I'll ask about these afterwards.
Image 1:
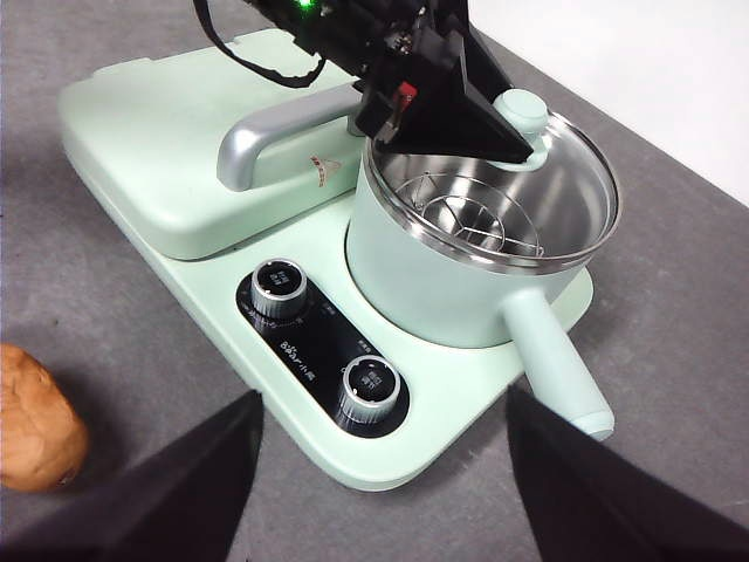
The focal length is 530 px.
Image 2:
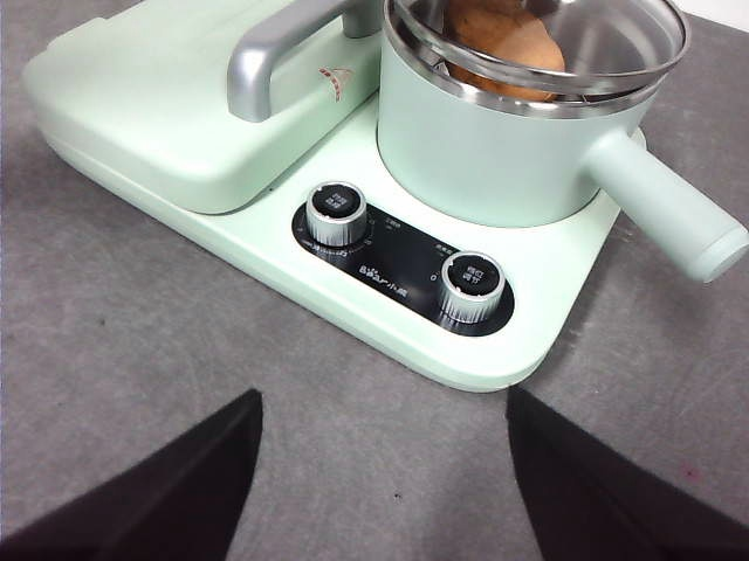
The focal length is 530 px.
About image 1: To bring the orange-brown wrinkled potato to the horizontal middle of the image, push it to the right.
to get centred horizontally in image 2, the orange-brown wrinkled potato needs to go left.
